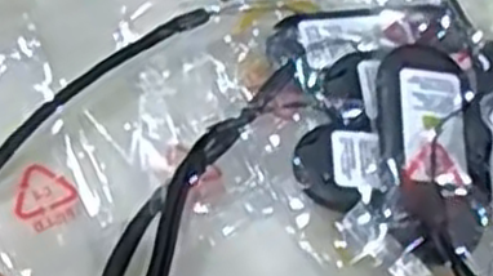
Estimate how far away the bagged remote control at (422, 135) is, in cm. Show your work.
Opposite edges: (414, 44), (433, 252)
True span parallel to the image plane ≈ 8.1 cm
Span in pixels = √((433 − 414)² + (252 − 44)²) = 209 px
Focal length ≈ 980 px
Distance = focal length × true span ÷ span in pixels = 980 × 8.1 ÷ 209 = 38.0 cm
